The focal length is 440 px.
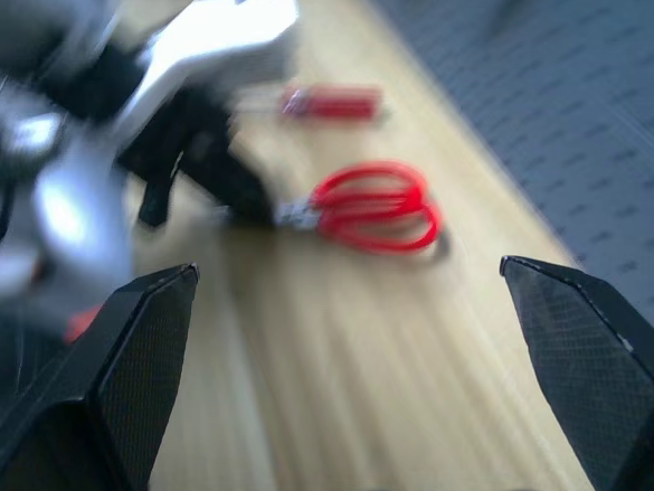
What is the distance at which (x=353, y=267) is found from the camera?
27.2 centimetres

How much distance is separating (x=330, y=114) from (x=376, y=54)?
0.385 ft

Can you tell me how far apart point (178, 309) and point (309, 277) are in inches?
6.87

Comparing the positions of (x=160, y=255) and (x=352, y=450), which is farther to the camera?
(x=160, y=255)

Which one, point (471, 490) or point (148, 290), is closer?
point (148, 290)

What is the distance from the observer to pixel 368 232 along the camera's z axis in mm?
288

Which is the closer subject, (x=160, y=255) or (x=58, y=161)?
(x=58, y=161)

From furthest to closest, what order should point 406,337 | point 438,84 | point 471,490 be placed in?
1. point 438,84
2. point 406,337
3. point 471,490

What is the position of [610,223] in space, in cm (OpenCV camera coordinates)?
(17.4, -1.4, 27.4)

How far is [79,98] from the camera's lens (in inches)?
7.10

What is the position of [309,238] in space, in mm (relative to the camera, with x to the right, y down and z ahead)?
(-11, -4, 279)

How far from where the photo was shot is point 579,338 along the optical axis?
3.07 inches

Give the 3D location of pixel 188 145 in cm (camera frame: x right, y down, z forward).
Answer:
(-7.1, -5.1, 22.4)

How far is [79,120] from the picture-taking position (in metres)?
0.186

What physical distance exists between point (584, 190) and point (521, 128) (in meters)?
0.067

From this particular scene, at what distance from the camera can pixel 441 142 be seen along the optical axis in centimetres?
35.8

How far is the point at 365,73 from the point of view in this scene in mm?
406

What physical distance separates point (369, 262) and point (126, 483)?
0.716 ft

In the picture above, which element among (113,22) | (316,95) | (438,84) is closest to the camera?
(113,22)

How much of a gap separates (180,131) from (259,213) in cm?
7.5

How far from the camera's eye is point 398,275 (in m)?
0.273

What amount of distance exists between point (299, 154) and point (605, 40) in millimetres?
203

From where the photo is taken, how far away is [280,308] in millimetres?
249
